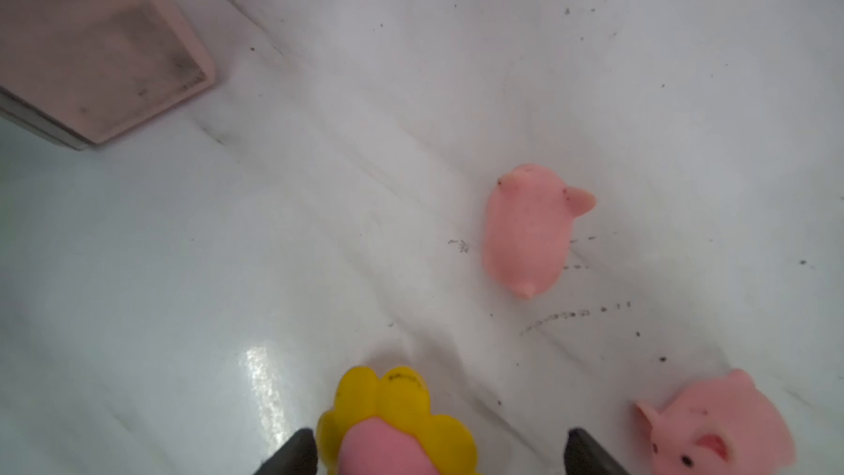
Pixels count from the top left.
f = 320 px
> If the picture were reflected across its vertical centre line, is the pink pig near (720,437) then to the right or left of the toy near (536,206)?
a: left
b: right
a
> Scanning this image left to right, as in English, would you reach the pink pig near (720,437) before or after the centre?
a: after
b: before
a
